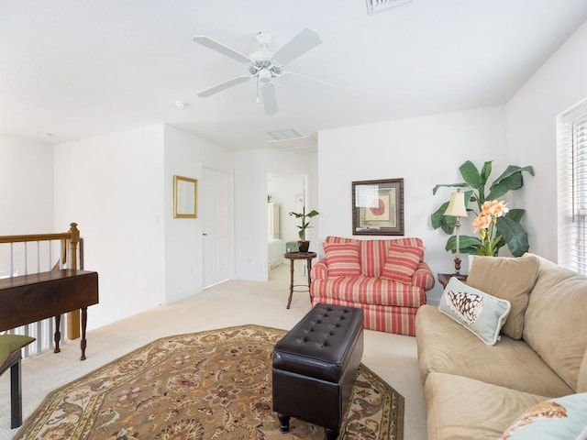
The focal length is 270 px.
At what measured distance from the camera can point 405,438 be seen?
152 centimetres

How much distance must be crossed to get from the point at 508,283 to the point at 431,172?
7.06ft

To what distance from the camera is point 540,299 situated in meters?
1.61

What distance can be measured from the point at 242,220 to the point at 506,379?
4594 mm

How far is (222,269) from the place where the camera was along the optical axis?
5.22 meters

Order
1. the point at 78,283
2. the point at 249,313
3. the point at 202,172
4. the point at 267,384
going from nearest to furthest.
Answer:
the point at 267,384 < the point at 78,283 < the point at 249,313 < the point at 202,172

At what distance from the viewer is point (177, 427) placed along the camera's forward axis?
1.59 meters

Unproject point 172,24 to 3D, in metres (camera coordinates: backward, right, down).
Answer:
(-1.85, -0.81, -1.32)

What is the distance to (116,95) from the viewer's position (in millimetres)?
2947

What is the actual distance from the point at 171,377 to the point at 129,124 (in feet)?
11.2

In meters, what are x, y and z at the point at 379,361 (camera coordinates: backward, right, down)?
(-2.34, 0.73, 1.21)

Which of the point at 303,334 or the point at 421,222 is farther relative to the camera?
the point at 421,222

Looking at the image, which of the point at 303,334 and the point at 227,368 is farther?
the point at 227,368

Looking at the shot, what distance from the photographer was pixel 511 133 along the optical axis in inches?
126

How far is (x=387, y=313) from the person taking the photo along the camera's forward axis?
9.54ft

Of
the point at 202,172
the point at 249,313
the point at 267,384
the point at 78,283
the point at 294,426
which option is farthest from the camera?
the point at 202,172

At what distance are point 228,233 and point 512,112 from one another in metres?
4.64

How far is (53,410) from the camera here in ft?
5.74

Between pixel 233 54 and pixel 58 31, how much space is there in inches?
51.0

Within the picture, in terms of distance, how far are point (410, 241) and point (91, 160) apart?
16.7 feet

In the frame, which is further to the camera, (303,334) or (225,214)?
(225,214)

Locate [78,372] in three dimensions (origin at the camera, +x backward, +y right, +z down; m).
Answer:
(-2.19, -1.71, 1.22)

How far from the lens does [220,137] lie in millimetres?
4551
